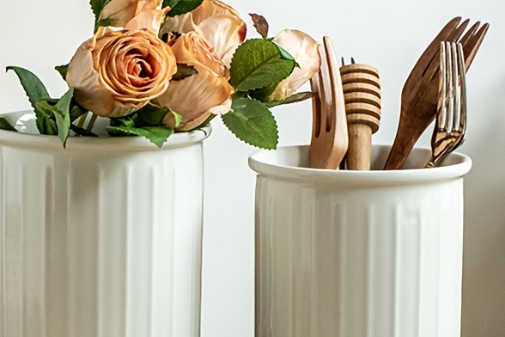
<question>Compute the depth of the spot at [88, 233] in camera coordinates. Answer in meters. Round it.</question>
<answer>0.90 m</answer>
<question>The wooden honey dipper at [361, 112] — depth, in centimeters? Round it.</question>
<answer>94 cm</answer>
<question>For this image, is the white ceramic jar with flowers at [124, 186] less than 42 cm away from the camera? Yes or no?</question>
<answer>no</answer>
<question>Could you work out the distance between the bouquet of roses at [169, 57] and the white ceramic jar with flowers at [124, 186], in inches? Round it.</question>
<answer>3 in</answer>
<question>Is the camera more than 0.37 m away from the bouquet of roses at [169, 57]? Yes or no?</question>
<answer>yes</answer>
